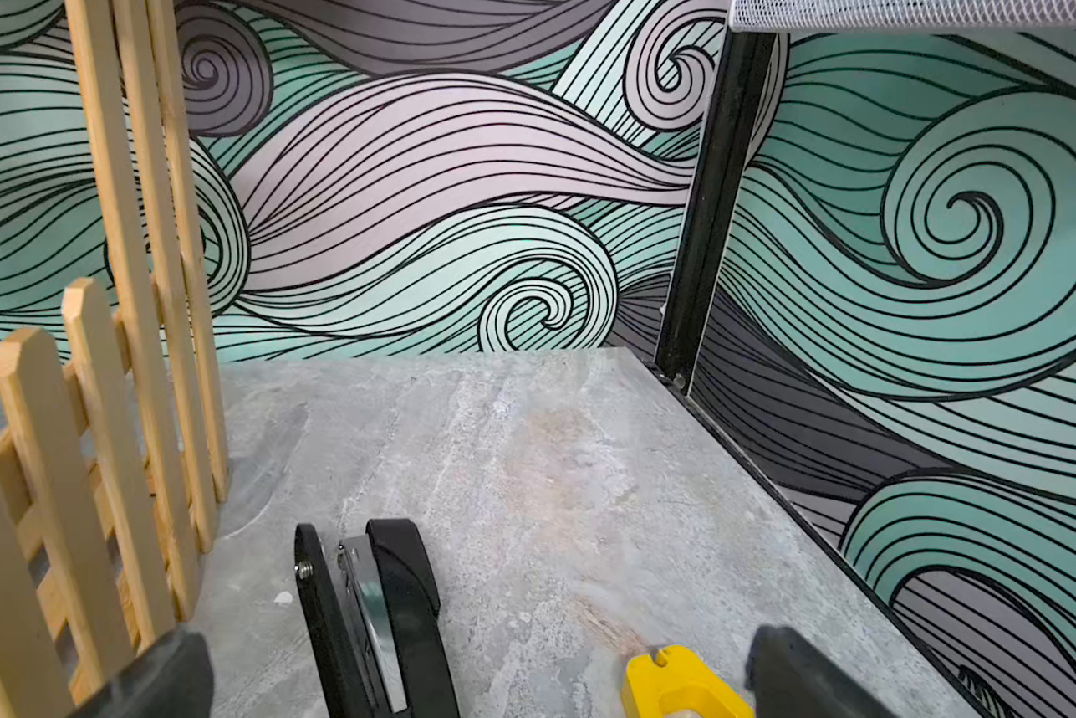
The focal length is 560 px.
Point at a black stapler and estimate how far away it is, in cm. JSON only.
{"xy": [372, 629], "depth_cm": 24.3}
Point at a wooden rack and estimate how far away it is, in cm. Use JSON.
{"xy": [4, 500], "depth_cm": 13.1}
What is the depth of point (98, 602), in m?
0.17
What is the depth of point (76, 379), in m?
0.17
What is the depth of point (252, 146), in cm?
46.1
